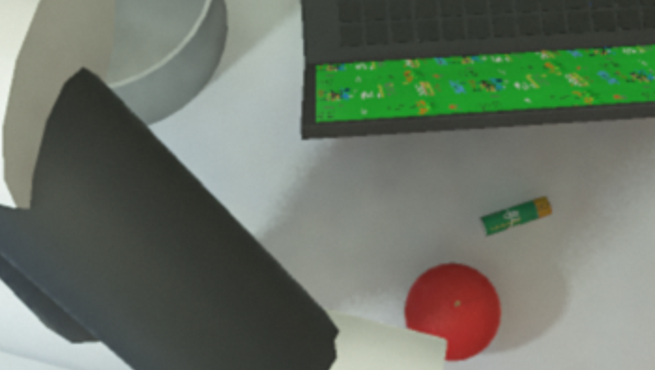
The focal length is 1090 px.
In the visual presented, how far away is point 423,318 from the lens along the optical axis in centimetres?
71.1

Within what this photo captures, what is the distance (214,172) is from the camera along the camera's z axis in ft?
2.602

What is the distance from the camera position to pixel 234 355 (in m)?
0.357

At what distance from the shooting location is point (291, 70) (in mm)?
811

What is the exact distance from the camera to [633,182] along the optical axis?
784mm
